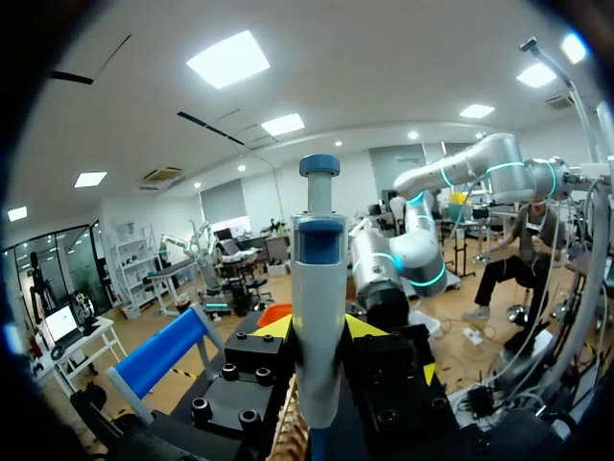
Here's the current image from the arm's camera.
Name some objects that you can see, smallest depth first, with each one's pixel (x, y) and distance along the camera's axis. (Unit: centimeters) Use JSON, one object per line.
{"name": "orange plastic bin", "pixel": [272, 313], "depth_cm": 75.4}
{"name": "white desk", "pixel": [166, 275], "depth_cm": 245.5}
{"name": "black office chair", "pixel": [482, 215], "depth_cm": 249.4}
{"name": "black office chair", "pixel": [254, 283], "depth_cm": 267.0}

